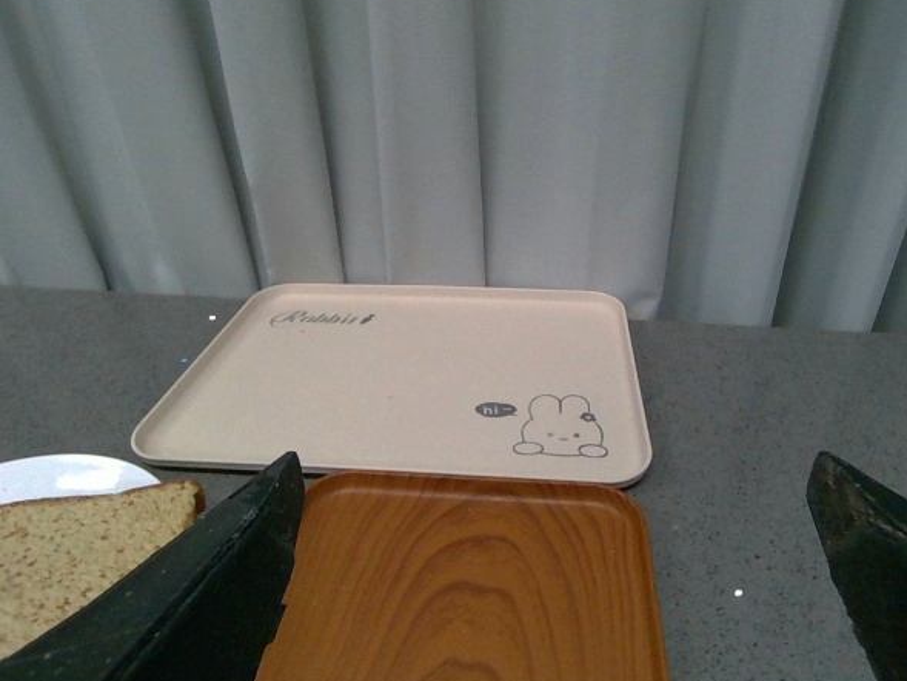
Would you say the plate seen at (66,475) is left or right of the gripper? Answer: Left.
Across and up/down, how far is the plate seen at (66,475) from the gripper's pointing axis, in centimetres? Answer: 29.3 cm left; 21.7 cm down.
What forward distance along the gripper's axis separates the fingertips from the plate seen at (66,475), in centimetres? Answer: 22.4 cm.
